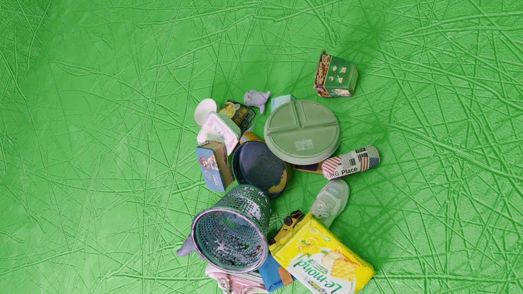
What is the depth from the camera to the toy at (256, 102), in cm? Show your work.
Opposite edges: (244, 95), (266, 102)
Physical size parallel to the image plane ~ 8.2 cm
Size in pixels = sqrt((266 - 244)**2 + (102 - 95)**2) = 23 px
Focal length ~ 370 px
Depth = focal length * physical size / size in pixels = 370 * 8.2 / 23 = 131.9 cm
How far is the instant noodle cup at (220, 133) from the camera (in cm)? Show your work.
Opposite edges: (200, 127), (238, 141)
Physical size parallel to the image plane ~ 13.7 cm
Size in pixels = sqrt((238 - 200)**2 + (141 - 127)**2) = 40 px
Depth = focal length * physical size / size in pixels = 370 * 13.7 / 40 = 126.7 cm
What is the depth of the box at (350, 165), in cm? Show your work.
Opposite edges: (322, 172), (379, 153)
Physical size parallel to the image plane ~ 16.6 cm
Size in pixels = sqrt((379 - 322)**2 + (172 - 153)**2) = 60 px
Depth = focal length * physical size / size in pixels = 370 * 16.6 / 60 = 102.4 cm
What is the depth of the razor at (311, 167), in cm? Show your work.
Opposite edges: (291, 165), (326, 161)
Physical size parallel to the image plane ~ 10.4 cm
Size in pixels = sqrt((326 - 291)**2 + (165 - 161)**2) = 35 px
Depth = focal length * physical size / size in pixels = 370 * 10.4 / 35 = 109.9 cm
